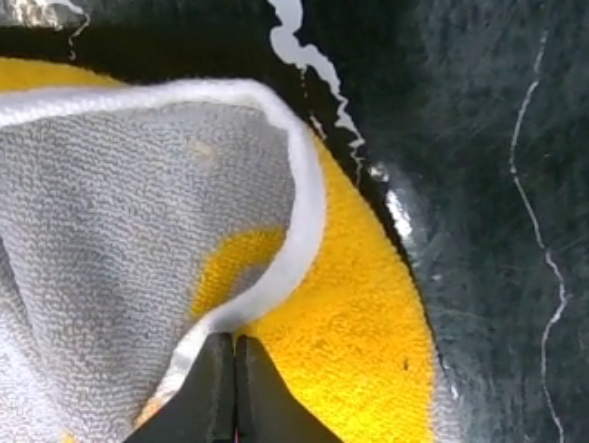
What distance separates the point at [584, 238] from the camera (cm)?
~14.9 cm
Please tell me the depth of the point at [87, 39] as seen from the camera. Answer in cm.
~12.7 cm
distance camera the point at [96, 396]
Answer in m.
~0.153 m
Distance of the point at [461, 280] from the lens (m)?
~0.154 m
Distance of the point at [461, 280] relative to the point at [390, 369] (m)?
~0.025 m
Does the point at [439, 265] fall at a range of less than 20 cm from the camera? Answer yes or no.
Yes
